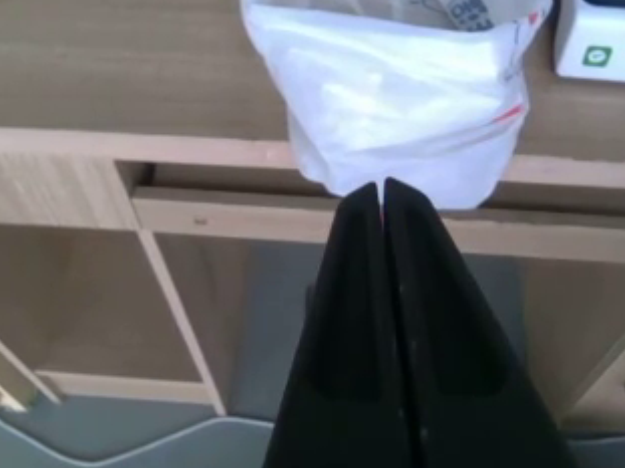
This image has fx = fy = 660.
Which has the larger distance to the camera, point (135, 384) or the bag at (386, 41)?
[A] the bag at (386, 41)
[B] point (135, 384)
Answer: B
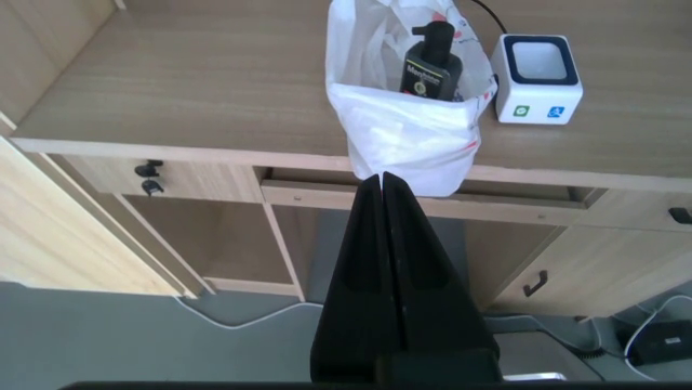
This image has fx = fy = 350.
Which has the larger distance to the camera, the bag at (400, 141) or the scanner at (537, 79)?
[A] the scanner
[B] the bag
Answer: A
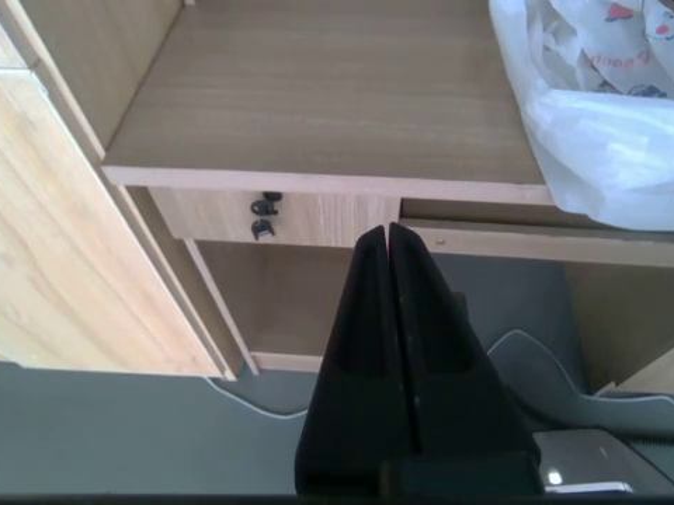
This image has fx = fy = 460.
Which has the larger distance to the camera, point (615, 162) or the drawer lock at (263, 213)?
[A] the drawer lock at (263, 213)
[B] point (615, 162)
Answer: A
